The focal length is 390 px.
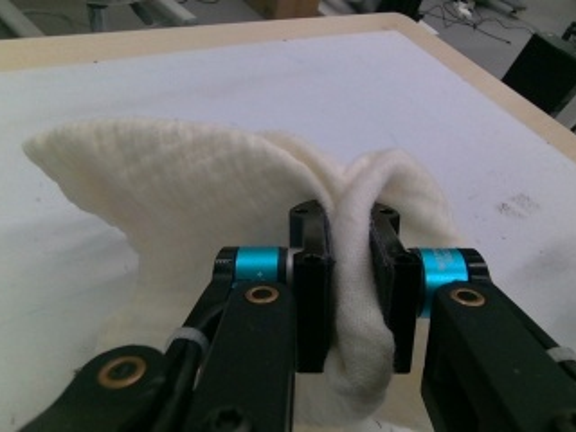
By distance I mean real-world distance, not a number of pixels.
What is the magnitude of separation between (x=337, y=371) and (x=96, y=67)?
1.110ft

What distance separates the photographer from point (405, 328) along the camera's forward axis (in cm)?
7.9

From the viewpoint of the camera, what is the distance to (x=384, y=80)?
43.6 centimetres

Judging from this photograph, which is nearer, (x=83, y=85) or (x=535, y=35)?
(x=83, y=85)

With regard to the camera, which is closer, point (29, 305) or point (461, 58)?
point (29, 305)

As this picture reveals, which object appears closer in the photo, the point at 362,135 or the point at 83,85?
the point at 83,85

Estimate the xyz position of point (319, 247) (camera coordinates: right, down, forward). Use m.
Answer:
(0.007, 0.007, 0.082)

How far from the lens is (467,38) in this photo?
2.425m

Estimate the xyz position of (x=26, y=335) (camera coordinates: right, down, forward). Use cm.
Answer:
(-12.3, 5.6, 18.7)

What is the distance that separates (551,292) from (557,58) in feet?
5.856

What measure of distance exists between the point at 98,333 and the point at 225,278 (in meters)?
0.146

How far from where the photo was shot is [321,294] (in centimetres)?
7.8

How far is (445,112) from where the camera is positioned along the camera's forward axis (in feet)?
1.378

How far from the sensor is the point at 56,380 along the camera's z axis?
17.8cm

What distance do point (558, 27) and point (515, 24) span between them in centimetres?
49.5

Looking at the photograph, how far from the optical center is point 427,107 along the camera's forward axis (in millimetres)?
419

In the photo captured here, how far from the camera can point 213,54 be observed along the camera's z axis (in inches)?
15.24
